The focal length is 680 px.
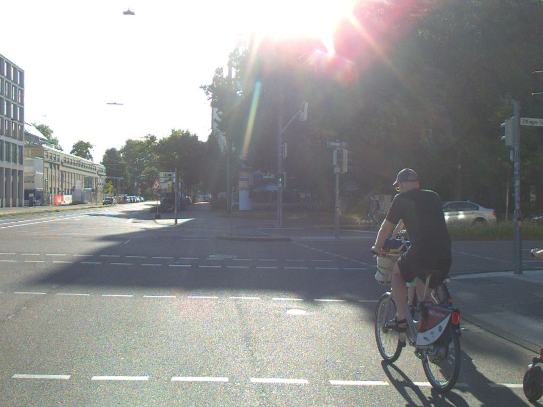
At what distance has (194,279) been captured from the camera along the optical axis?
13.4 meters

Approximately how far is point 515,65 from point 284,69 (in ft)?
47.4

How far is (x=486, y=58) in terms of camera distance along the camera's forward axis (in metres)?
44.5

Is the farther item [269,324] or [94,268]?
[94,268]

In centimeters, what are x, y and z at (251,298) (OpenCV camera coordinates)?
(-33, 145, 1096)

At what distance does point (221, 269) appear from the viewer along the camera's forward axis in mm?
15279

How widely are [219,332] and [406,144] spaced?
1414 inches

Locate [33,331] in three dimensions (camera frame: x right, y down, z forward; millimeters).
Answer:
(-2781, 1425, 7843)

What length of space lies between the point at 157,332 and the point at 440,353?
3.52 m

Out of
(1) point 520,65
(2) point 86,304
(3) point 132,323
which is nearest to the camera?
(3) point 132,323

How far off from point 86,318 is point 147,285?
3.62 meters

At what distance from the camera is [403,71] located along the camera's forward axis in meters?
42.2

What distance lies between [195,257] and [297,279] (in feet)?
16.2

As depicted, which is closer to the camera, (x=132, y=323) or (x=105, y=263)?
(x=132, y=323)

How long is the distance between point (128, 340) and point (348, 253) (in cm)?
1283

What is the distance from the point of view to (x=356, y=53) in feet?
141

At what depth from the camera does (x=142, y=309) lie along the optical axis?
31.5 feet

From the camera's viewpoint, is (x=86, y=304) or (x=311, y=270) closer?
(x=86, y=304)

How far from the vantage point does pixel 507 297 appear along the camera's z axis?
11.2m

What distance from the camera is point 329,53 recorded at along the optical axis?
4583 centimetres

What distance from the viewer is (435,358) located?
610 centimetres

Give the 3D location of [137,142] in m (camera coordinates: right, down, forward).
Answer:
(-15.53, -6.70, 78.14)

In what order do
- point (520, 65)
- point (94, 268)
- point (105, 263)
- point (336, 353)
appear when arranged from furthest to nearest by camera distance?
point (520, 65)
point (105, 263)
point (94, 268)
point (336, 353)
